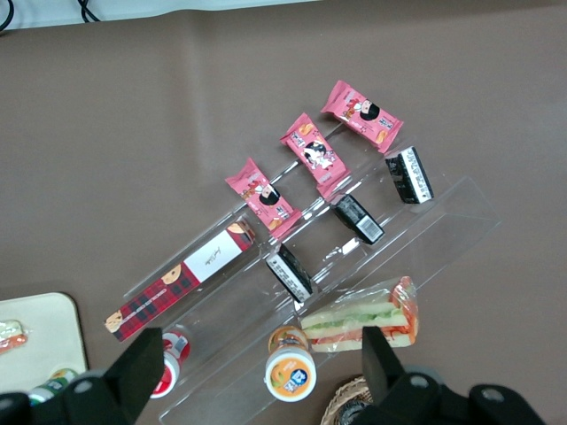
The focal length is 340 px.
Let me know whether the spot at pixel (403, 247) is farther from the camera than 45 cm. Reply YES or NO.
YES
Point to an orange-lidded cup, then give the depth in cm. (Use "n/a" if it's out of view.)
(291, 371), 36.2 cm
